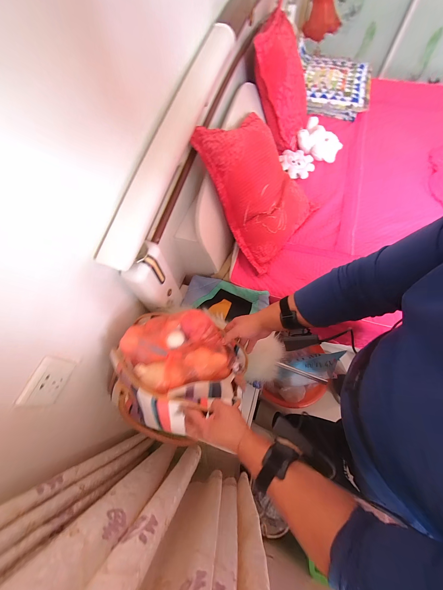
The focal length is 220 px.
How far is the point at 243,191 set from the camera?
693mm

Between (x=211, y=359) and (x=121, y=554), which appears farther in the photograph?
(x=211, y=359)

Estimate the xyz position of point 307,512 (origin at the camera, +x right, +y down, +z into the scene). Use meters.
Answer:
(0.110, 0.278, 0.281)

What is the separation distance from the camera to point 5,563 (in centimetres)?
29.7

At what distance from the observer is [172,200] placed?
27.91 inches

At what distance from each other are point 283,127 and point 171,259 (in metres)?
0.843

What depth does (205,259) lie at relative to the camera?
34.22 inches

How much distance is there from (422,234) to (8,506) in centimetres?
74.0

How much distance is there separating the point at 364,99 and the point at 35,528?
2234 mm

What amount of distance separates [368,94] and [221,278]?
5.527ft

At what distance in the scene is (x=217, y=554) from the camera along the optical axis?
0.444 m

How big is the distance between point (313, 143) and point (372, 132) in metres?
0.512

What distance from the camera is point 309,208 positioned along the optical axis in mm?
946

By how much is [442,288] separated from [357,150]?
52.00 inches

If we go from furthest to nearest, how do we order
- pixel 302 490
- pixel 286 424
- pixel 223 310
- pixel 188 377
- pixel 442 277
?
pixel 223 310
pixel 188 377
pixel 286 424
pixel 302 490
pixel 442 277

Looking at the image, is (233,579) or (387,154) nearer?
(233,579)

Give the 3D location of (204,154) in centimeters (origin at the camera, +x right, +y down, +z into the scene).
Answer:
(-4.9, -41.3, 64.4)

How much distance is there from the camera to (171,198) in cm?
70.7

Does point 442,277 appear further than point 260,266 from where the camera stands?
No

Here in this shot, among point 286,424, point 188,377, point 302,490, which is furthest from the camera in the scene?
point 188,377

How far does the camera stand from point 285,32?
36.96 inches

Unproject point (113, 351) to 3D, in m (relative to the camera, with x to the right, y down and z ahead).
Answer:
(-0.247, 0.130, 0.503)

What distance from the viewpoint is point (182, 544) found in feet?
1.656
